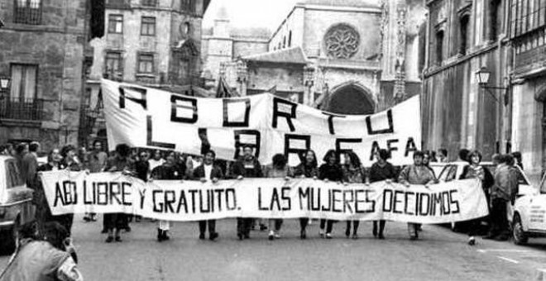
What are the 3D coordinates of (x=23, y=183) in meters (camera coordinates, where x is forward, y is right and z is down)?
(14.72, -4.18, 0.71)

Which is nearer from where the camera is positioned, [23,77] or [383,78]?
[23,77]

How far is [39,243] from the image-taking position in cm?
591

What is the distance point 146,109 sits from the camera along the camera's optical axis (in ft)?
52.7

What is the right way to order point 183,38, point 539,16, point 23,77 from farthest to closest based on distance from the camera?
1. point 183,38
2. point 23,77
3. point 539,16

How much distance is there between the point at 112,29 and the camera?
65562 mm

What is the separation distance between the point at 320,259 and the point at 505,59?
17370 millimetres

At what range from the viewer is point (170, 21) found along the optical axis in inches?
2547

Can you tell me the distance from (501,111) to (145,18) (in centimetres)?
4061

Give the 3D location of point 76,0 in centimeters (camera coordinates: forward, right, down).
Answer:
(3497, -782, -558)

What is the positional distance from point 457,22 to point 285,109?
19.3 metres

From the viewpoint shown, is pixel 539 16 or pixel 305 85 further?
pixel 305 85

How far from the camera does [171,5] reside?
64.6 m

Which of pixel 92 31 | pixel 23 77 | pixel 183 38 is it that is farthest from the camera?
pixel 183 38

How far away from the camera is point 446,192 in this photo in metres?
16.9

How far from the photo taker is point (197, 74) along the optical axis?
219 ft

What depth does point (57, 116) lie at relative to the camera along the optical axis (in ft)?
114

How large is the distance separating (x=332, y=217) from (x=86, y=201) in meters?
4.64

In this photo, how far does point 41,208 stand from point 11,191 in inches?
45.2

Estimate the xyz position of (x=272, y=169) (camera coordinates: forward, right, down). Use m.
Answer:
(17.20, -0.01, 0.56)

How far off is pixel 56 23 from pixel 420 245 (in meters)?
23.0

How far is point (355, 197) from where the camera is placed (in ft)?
55.5

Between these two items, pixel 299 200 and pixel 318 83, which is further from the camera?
pixel 318 83
